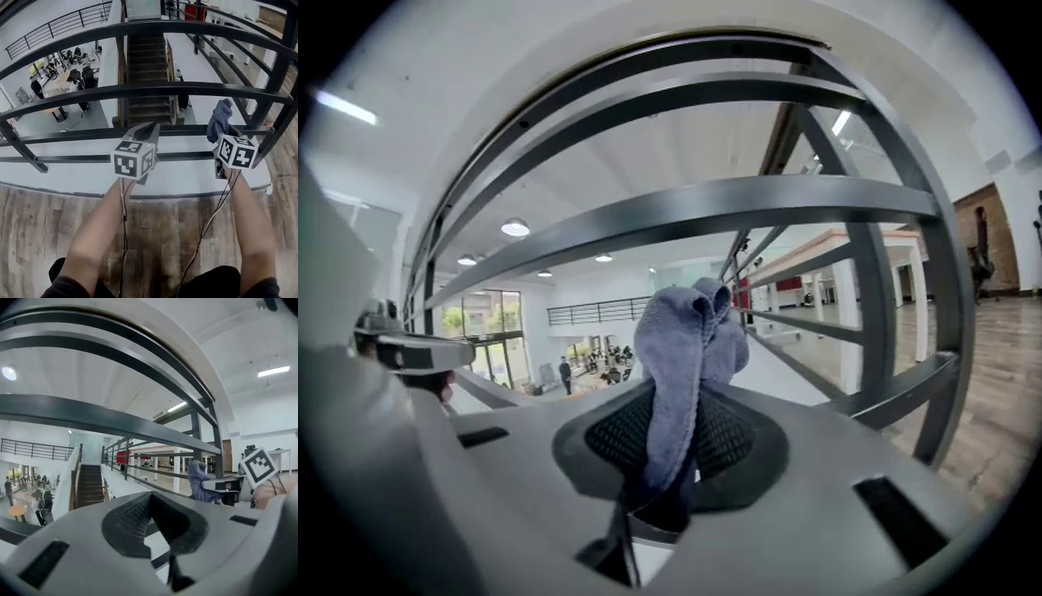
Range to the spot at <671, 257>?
Along the camera's viewing axis, the spot at <671, 257> is 674 cm out.
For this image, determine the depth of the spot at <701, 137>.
The spot at <701, 137> has a depth from the camera of 277 cm.
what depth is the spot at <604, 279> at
Looking through the camera, the spot at <604, 279> is about 737 cm away.
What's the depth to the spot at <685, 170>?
The depth of the spot at <685, 170> is 380 cm.
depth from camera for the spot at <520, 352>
The depth at the spot at <520, 352> is 619 cm.
